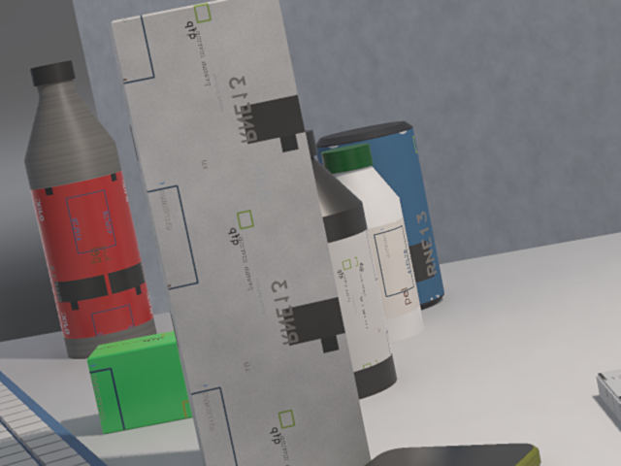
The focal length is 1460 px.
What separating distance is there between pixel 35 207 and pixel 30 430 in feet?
0.99

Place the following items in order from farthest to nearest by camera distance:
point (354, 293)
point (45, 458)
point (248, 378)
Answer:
point (354, 293)
point (45, 458)
point (248, 378)

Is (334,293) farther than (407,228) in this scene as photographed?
No

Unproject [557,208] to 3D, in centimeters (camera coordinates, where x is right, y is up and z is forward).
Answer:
(78.5, 7.9, 464.8)

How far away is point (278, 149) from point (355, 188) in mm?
276

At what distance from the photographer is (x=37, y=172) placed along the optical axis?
1.02 meters

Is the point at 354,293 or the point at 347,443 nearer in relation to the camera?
the point at 347,443

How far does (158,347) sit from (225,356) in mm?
186

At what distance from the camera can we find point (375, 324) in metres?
0.76

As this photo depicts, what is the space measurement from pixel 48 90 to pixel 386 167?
25.3 cm

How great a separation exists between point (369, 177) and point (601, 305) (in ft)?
0.52

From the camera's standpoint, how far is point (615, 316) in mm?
828

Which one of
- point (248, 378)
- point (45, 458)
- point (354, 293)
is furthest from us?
point (354, 293)

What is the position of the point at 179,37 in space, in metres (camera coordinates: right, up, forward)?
(-0.053, 0.079, 0.589)

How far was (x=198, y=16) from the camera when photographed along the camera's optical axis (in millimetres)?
590

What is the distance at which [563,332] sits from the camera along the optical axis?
81.4 cm

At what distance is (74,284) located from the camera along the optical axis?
1.02 m

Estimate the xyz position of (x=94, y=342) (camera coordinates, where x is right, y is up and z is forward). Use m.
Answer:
(-0.151, -0.076, 1.024)

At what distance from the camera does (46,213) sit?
1.02 meters

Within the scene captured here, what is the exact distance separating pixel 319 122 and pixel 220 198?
470.8 centimetres

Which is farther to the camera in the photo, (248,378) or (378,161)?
(378,161)

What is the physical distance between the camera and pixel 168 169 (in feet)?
1.95

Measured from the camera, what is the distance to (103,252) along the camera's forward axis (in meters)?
1.02
